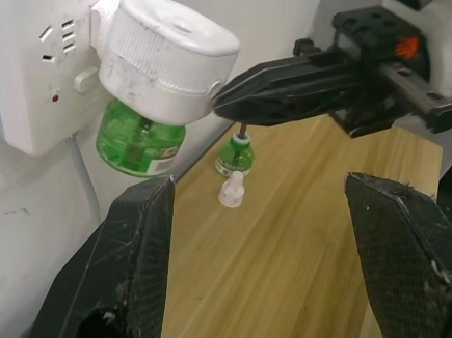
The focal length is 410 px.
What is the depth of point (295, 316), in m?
0.363
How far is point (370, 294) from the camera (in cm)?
8.8
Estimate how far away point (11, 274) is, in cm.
27.7
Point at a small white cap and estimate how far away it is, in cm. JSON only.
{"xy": [230, 190], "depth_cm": 43.7}
